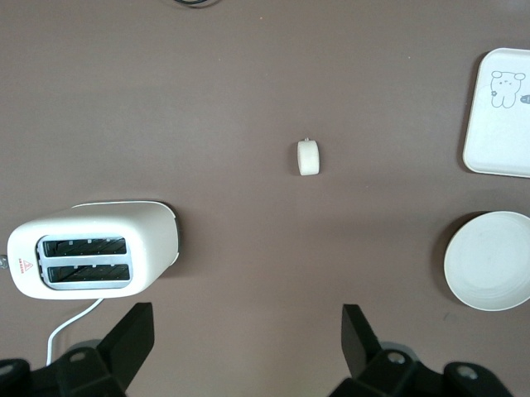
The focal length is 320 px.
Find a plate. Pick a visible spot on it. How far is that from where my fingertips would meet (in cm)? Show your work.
Where the fingertips would meet: pixel (247, 323), depth ≈ 16.4 cm
Plate: pixel (486, 265), depth ≈ 63.0 cm
Forward = object depth − fingertip depth = 63.0 − 16.4 = 46.6 cm
Right of the fingertips ≈ 44.4 cm
Down from the fingertips ≈ 6.3 cm
Straight-line distance = √(forward² + right² + down²) = √(46.6² + 44.4² + 6.3²) = 64.7 cm
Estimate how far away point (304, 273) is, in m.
0.646
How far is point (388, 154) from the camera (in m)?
0.607
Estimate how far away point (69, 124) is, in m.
0.612
